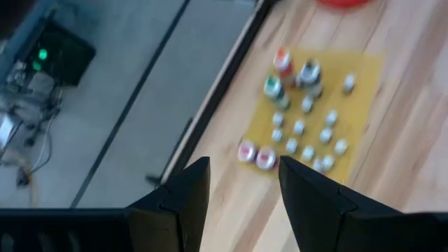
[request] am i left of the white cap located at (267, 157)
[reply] yes
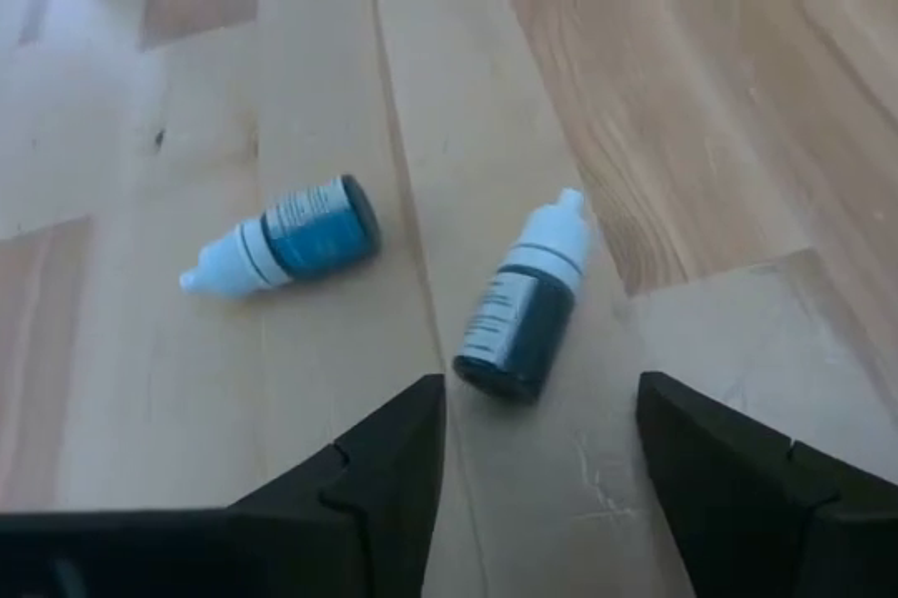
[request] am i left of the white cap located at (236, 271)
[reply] no
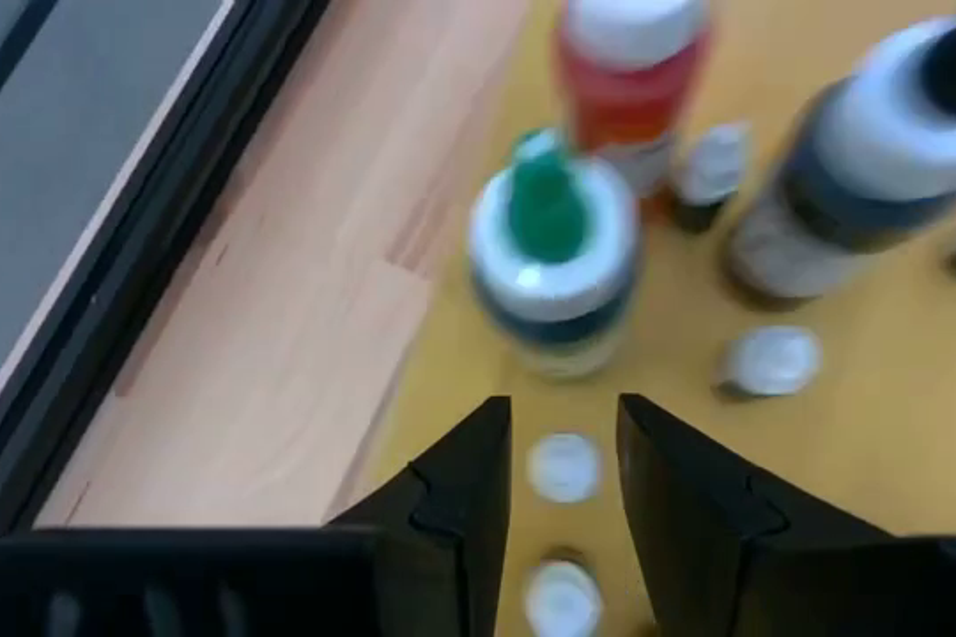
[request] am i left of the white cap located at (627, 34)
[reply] yes
